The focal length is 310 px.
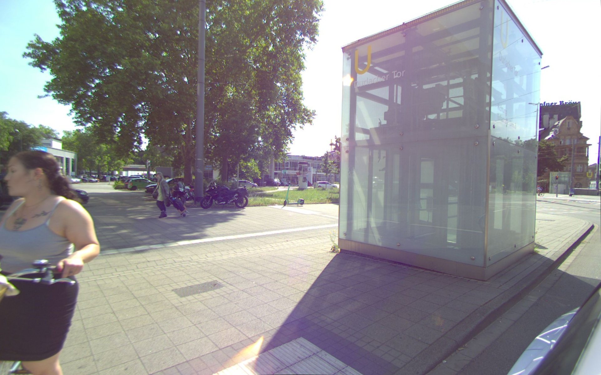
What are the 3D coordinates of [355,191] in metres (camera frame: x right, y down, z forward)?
(1.19, 0.15, 6.32)

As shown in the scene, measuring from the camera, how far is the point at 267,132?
36.2 m

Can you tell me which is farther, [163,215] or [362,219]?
[163,215]

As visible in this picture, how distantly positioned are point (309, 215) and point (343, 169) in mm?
5941

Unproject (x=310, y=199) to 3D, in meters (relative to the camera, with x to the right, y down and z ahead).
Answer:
(0.90, 0.97, 19.72)

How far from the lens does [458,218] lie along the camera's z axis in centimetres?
487

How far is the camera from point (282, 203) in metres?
15.9

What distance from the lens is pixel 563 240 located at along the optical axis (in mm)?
8013

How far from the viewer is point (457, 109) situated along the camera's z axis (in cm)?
486

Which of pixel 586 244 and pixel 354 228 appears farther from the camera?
pixel 586 244

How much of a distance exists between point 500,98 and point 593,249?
18.7ft

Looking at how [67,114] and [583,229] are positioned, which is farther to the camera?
[67,114]

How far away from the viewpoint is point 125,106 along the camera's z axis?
16254 mm

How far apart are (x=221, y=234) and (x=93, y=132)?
17538 millimetres

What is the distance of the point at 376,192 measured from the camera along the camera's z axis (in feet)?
19.6

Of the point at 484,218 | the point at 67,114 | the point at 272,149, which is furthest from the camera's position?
the point at 272,149

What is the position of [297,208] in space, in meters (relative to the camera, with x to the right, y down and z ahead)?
(0.04, 1.09, 14.45)

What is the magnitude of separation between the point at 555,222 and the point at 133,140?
29.3 metres

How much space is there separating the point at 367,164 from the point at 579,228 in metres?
9.65

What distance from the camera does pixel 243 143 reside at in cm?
1732

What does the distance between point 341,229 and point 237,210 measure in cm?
725

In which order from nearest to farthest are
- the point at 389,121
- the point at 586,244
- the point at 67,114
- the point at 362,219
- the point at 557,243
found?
the point at 389,121 < the point at 362,219 < the point at 557,243 < the point at 586,244 < the point at 67,114

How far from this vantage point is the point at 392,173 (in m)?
5.70
